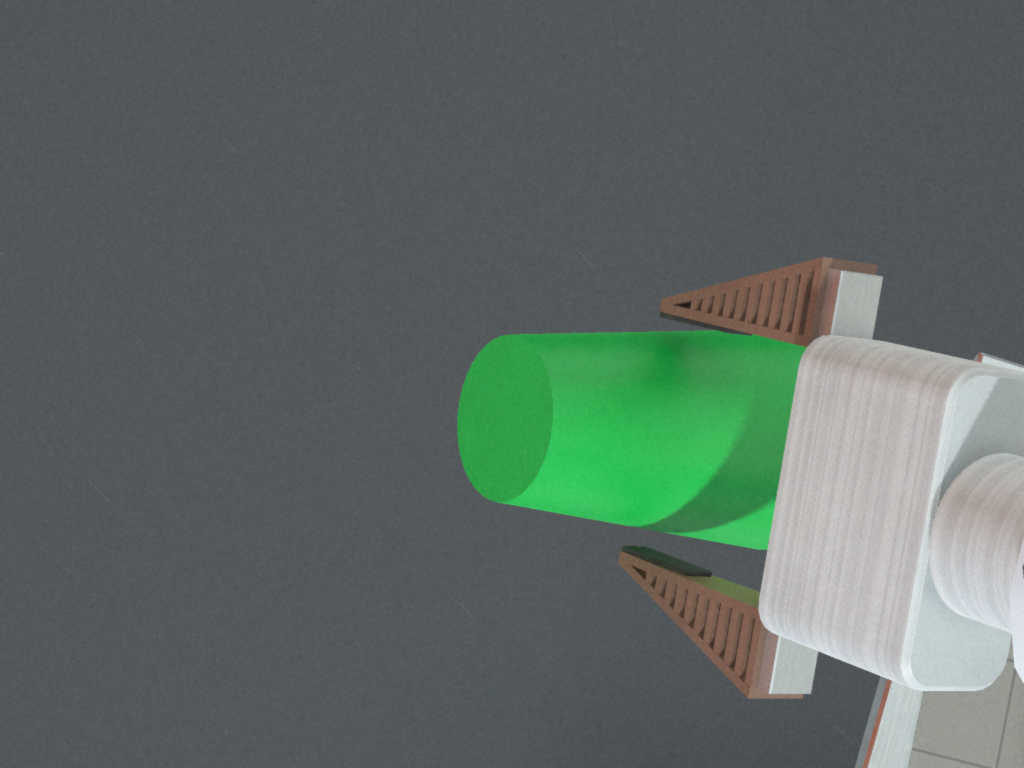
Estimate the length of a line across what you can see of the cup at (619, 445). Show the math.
Physical size ≈ 6.0 cm
Endpoints: (606, 521), (640, 332)
Size in pixels = √((640 − 606)² + (521 − 332)²) = 192 px
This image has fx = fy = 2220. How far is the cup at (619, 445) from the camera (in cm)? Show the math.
Distance = focal length × physical size ÷ size in pixels = 2220 × 6.0 ÷ 192 = 69.4 cm
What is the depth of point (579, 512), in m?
0.677
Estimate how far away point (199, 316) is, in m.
1.732
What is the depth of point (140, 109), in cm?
177.9
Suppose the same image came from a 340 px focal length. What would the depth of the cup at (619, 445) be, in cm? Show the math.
Distance = focal length × physical size ÷ size in pixels = 340 × 6.0 ÷ 192 = 10.6 cm
